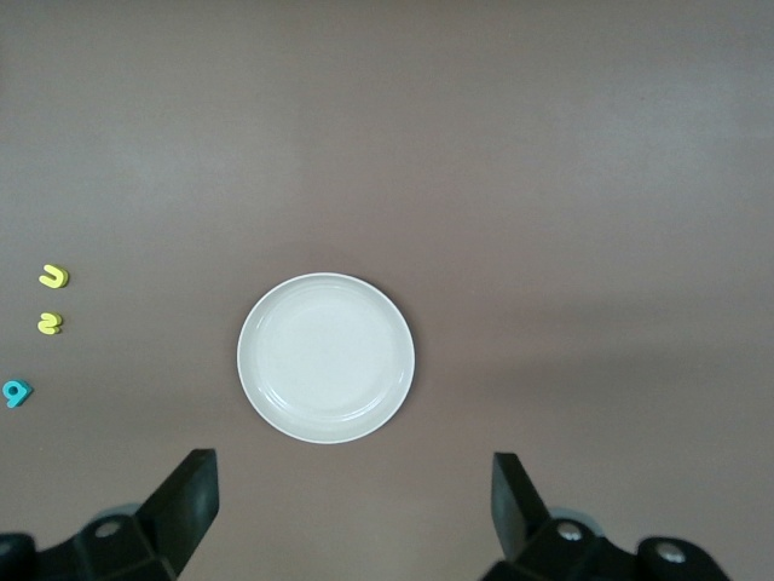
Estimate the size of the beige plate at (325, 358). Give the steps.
True size ≈ 20.0 cm
Edge pixels: (237, 358), (415, 358)
Size in the image = 415 − 237 = 178 px
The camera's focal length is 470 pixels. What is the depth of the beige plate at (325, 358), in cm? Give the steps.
Distance from the camera = focal length × true size ÷ size in the image = 470 × 20.0 ÷ 178 = 52.8 cm
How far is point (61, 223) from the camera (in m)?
0.524
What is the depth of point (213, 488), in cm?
14.8
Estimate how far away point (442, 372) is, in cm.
54.9
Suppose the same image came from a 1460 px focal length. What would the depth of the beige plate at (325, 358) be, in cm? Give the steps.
Distance from the camera = focal length × true size ÷ size in the image = 1460 × 20.0 ÷ 178 = 164.0 cm
